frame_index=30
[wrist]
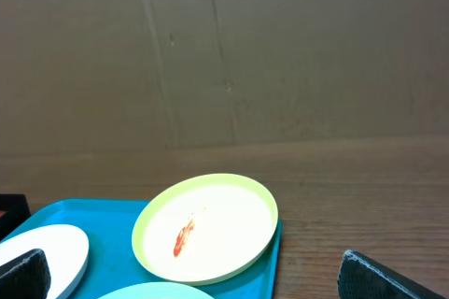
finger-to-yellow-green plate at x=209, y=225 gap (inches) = 12.2
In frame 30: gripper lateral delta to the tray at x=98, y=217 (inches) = left 6.2
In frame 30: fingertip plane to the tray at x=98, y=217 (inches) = 13.2
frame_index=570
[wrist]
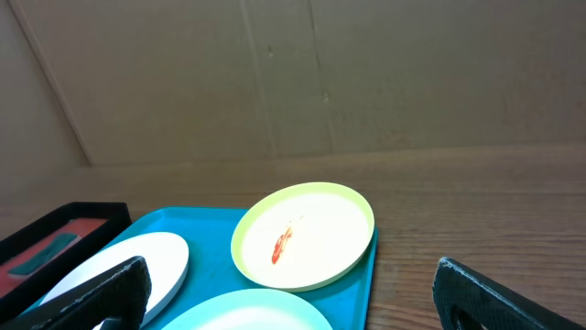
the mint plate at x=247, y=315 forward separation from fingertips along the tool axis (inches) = 5.5
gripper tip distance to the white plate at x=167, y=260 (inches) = 14.8
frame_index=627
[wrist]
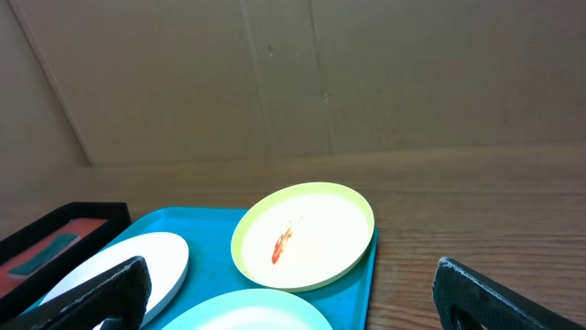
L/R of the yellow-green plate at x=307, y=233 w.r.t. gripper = right
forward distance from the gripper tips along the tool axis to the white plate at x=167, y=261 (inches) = 9.6
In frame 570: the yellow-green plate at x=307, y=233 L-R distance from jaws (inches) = right 0.8
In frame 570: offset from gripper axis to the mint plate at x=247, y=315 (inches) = left 1.7, then down 7.7
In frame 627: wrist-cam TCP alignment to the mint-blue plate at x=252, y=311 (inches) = left 1.6, then down 7.5
